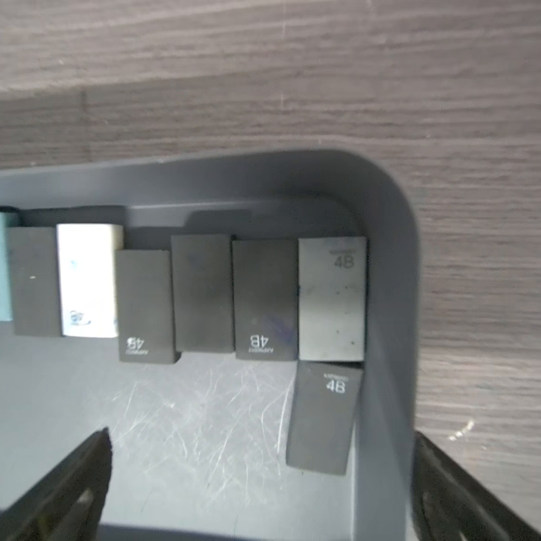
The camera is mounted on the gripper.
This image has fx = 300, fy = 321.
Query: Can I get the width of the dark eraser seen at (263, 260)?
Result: 1 inch
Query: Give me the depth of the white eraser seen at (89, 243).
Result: 5 inches
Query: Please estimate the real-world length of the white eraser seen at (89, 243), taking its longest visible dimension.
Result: 2 inches
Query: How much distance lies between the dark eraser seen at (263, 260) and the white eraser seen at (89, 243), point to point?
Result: 3 inches
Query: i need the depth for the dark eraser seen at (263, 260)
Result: 5 inches
